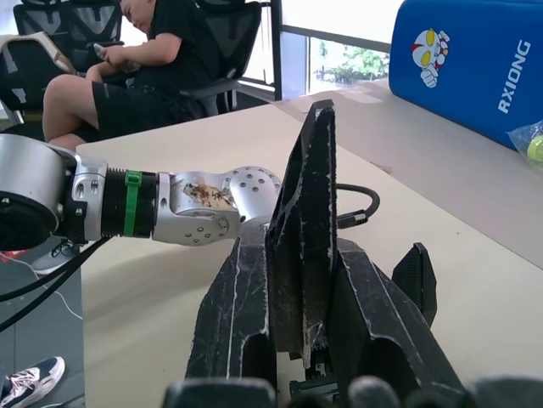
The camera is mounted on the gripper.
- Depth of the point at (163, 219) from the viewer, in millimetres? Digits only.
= 252
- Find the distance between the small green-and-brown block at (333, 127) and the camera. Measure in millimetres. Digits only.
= not in this picture
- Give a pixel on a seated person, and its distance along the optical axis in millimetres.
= (128, 69), 1284 mm
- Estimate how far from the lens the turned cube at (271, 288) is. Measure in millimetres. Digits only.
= not in the image
